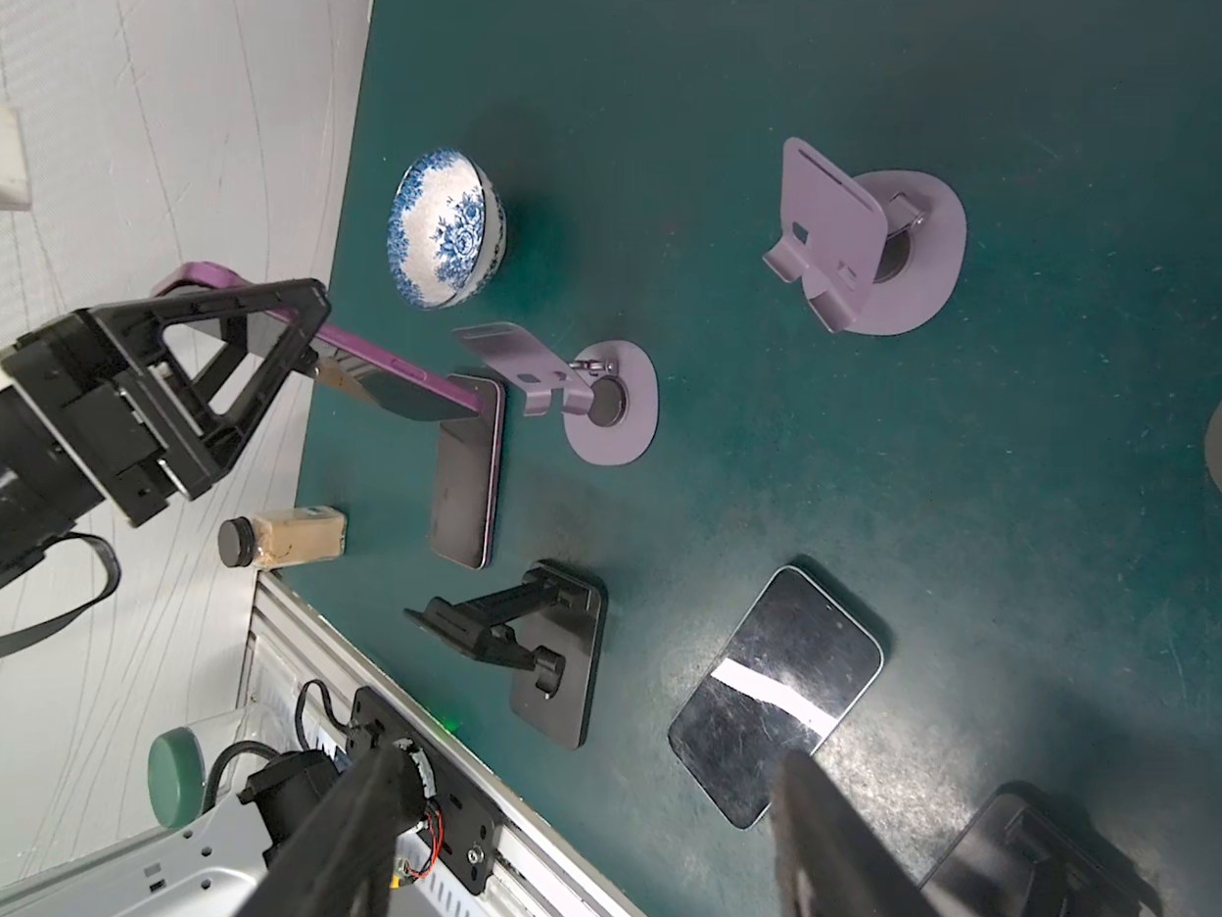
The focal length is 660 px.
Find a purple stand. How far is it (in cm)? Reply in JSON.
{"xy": [872, 247], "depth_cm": 28.6}
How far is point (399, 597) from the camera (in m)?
0.62
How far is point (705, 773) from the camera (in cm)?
41.4
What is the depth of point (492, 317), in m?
0.56
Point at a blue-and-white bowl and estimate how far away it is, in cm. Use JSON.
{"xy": [447, 210], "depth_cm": 53.2}
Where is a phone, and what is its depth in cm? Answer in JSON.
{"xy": [800, 663], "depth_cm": 37.7}
